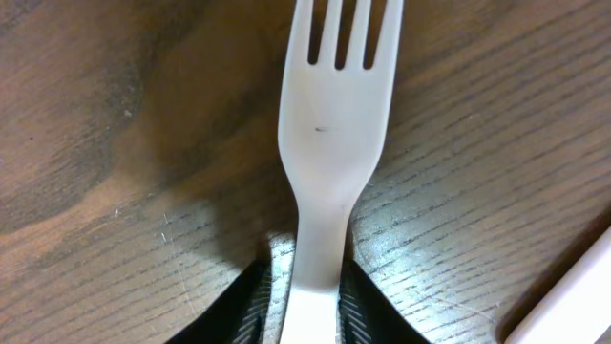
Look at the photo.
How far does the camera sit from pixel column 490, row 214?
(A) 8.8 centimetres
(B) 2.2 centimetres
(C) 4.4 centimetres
(A) 8.8 centimetres
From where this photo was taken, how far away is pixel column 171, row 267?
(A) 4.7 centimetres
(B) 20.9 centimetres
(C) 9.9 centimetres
(C) 9.9 centimetres
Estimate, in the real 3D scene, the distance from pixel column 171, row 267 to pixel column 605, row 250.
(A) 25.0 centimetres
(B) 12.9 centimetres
(B) 12.9 centimetres
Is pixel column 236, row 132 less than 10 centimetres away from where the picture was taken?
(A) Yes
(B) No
(A) Yes
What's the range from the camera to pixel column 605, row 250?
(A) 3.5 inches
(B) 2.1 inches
(A) 3.5 inches
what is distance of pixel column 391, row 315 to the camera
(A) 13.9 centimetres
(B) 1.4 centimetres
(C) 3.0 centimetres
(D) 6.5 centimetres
(D) 6.5 centimetres
